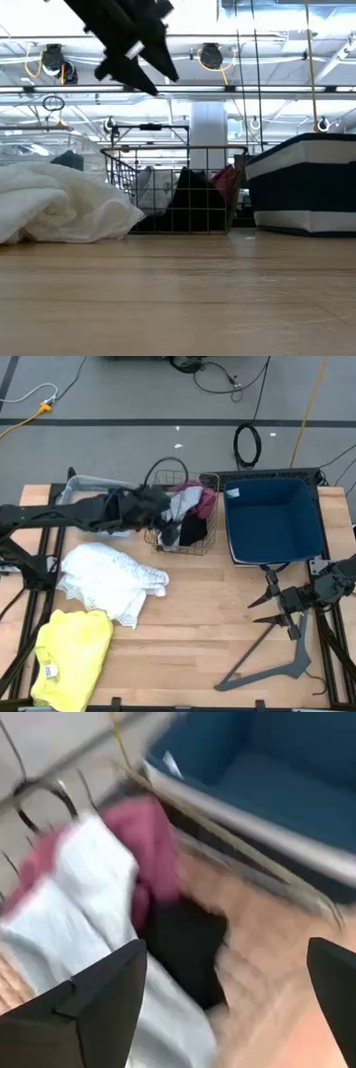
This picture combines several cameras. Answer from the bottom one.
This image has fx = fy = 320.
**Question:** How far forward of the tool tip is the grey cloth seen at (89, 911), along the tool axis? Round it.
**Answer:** The axial distance from the jaws to the grey cloth seen at (89, 911) is 14 cm.

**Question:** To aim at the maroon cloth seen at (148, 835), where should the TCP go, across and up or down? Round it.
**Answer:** In its own frame, the gripper should go toward the maroon cloth seen at (148, 835) by 5 cm left and 1 cm up.

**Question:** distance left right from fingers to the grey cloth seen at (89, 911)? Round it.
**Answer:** I need to move sideways to line up with the grey cloth seen at (89, 911), and the move is 10 cm left.

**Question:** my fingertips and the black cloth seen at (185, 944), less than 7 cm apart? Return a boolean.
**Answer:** false

